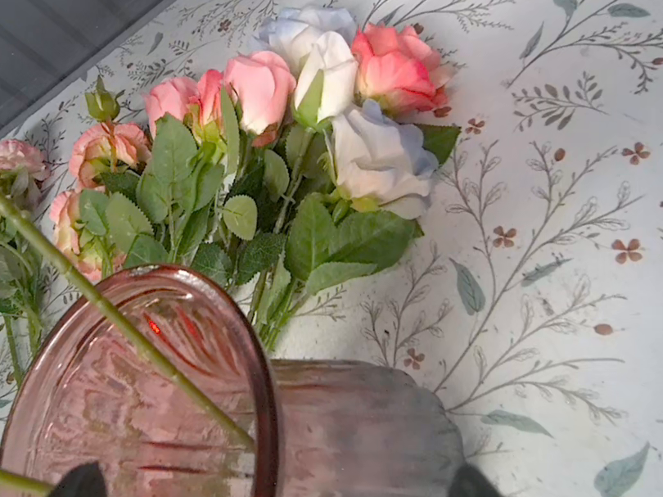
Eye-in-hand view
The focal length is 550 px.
0.087 meters wide hole, the white rose seen at (387,165) pass or not

yes

Which object lies further away from the lens, the pink vase seen at (332,496) or the white rose seen at (387,165)?

the white rose

Please estimate the real-world length of the white rose seen at (387,165), taking its longest visible dimension. No need to be exact.

0.07 meters

